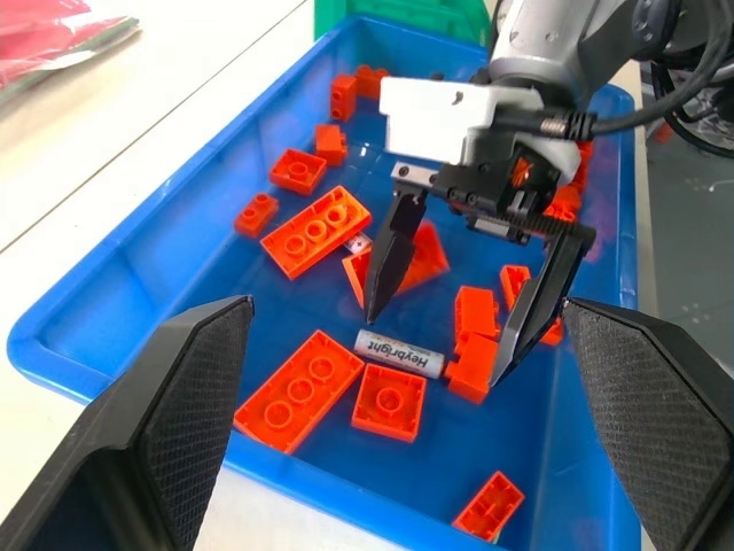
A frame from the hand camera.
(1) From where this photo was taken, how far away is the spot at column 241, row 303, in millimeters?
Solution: It's roughly 93 mm from the lens.
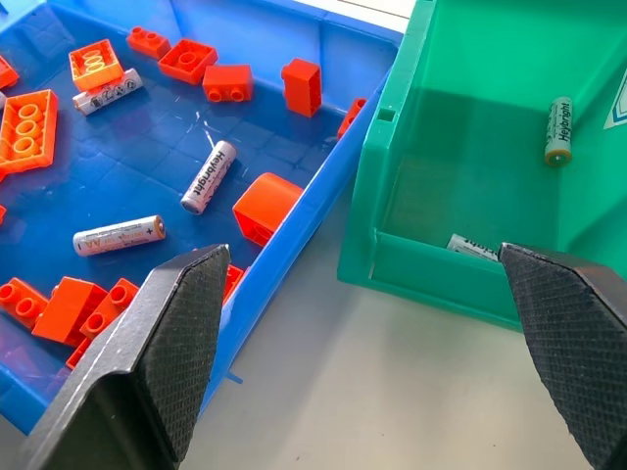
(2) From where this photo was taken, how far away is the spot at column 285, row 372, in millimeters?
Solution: It's roughly 196 mm from the lens.
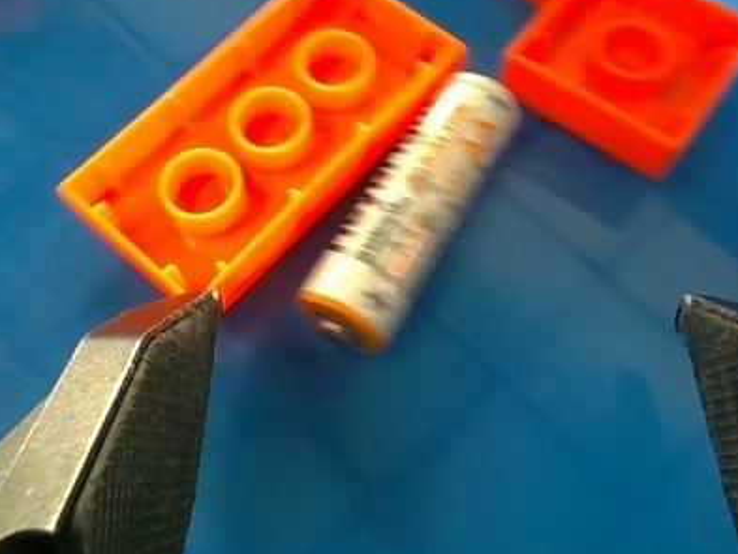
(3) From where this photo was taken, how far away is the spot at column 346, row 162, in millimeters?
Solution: It's roughly 123 mm from the lens.
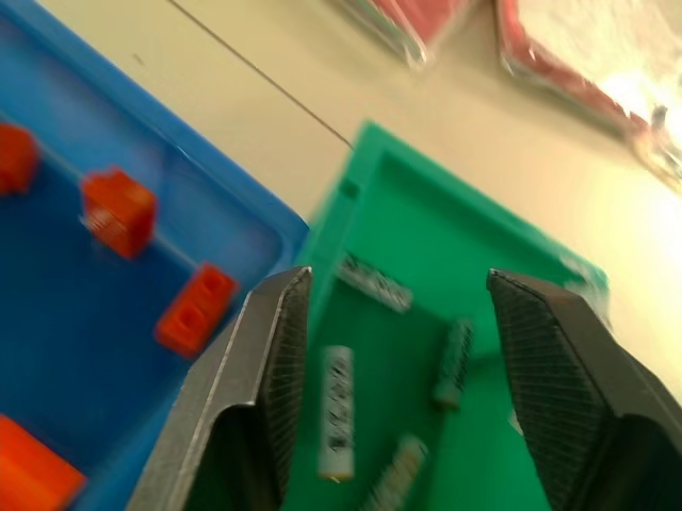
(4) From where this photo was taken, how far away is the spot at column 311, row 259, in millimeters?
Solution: It's roughly 127 mm from the lens.
